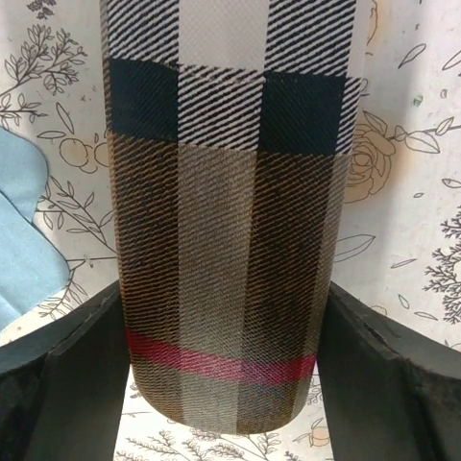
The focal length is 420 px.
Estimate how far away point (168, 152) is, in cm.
9.4
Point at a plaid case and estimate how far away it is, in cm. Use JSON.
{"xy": [231, 72], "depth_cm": 8.5}
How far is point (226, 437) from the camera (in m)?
0.19
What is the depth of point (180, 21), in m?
0.08
